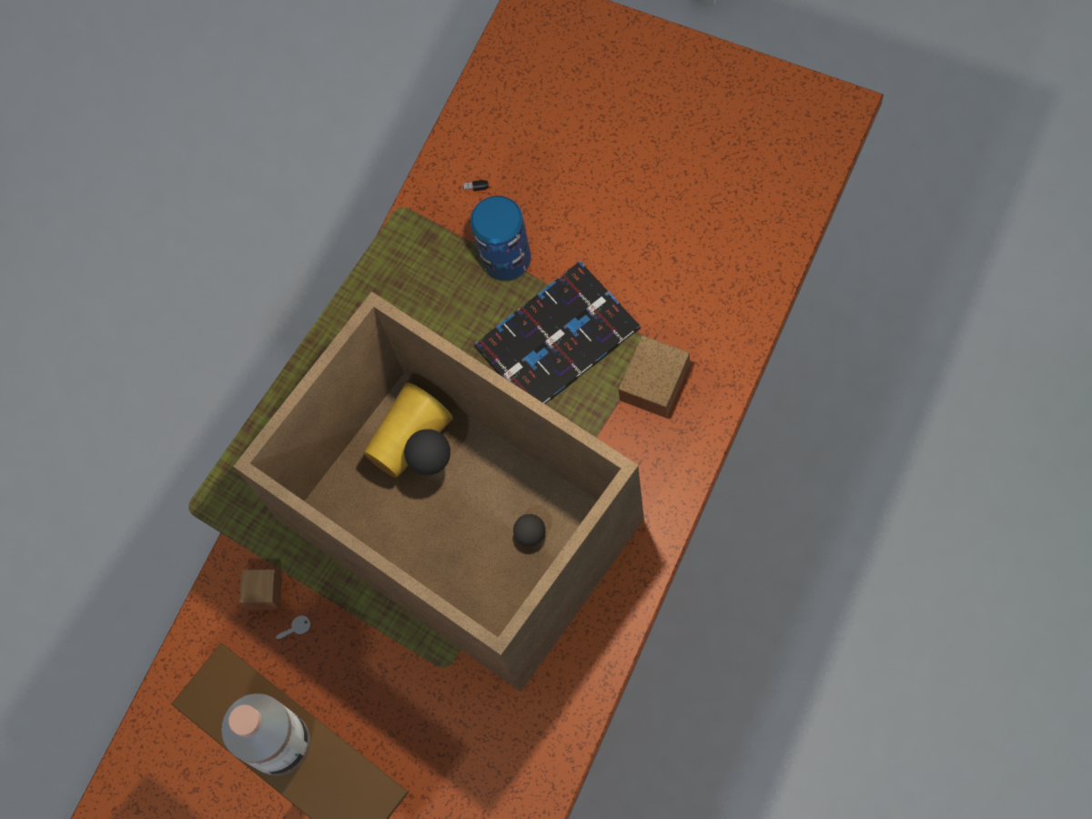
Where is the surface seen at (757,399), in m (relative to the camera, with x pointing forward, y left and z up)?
(3.077, -0.383, 0.019)

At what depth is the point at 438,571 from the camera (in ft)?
6.877

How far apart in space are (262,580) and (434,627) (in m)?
0.221

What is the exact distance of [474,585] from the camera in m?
2.086

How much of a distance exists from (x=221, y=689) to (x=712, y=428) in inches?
27.02

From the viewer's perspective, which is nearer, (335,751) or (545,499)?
(335,751)

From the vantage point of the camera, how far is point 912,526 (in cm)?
297.3

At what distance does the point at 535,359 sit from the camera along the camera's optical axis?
2.173 m

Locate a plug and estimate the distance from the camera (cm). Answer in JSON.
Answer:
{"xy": [477, 186], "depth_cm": 226.4}

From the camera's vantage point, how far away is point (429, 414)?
2.097m

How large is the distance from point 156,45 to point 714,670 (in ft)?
5.526

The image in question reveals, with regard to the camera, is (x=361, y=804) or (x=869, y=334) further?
(x=869, y=334)

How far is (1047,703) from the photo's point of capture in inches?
112.25

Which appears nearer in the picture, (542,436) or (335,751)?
(335,751)

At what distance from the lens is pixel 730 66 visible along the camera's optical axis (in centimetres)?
230.5

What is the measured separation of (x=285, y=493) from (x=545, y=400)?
0.391 metres

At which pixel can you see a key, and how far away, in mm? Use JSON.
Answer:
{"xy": [297, 627], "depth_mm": 2088}

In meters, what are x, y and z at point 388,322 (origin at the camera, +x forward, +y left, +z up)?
(2.008, 0.187, 0.103)

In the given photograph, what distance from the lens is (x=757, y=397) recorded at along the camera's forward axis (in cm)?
307.8
